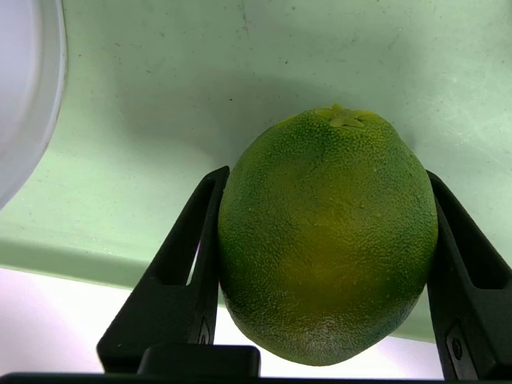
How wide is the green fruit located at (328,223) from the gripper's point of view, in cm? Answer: 5.7
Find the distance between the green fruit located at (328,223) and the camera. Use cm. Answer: 8.2
